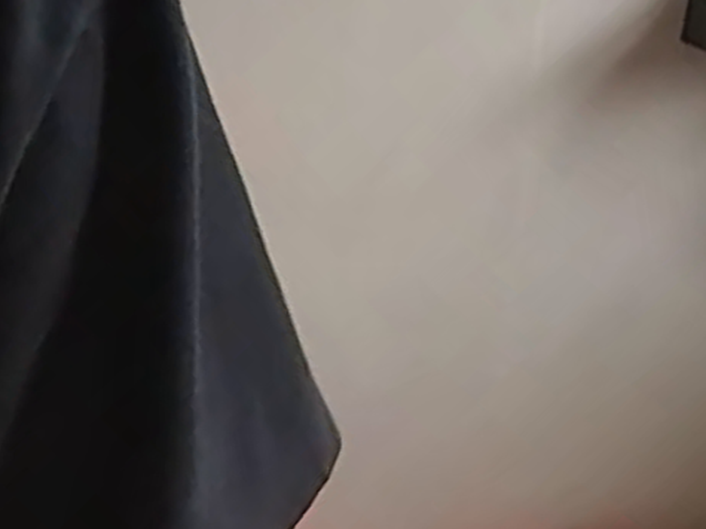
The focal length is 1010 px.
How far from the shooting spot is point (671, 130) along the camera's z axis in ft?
3.748

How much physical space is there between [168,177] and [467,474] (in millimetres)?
1203

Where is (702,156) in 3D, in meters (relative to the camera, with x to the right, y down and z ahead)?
(0.390, -0.119, 1.144)

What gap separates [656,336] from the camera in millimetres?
1273

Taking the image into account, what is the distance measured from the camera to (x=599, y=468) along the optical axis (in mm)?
1376

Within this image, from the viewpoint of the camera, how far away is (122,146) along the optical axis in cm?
21.2

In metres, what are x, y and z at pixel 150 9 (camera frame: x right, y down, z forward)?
(-0.038, -0.048, 0.195)

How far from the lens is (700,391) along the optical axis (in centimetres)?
136.4

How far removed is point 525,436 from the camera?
133.8 centimetres

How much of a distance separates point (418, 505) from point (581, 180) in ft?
1.650

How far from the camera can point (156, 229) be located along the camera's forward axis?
218 millimetres

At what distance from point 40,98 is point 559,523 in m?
1.335

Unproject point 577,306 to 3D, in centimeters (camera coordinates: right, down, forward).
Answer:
(27.2, 5.2, 122.4)

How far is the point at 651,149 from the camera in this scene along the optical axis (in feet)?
3.803

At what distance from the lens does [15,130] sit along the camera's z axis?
0.593 ft
